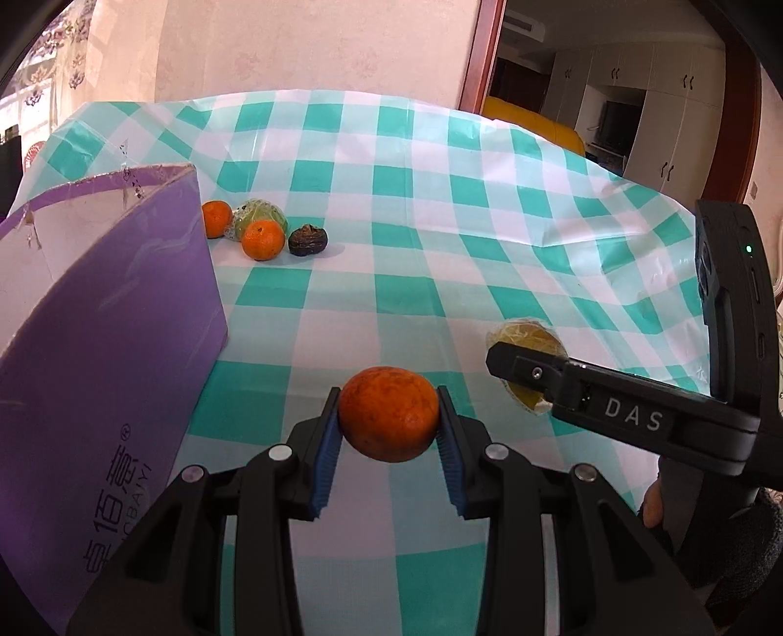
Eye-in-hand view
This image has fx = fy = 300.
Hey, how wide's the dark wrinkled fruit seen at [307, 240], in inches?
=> Probably around 1.6 in.
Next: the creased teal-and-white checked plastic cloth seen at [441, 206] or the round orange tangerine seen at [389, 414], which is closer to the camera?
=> Should be the round orange tangerine.
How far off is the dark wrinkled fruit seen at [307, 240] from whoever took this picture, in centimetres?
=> 27.6 cm or so.
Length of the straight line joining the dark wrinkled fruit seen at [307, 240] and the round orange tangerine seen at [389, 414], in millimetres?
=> roughly 224 mm
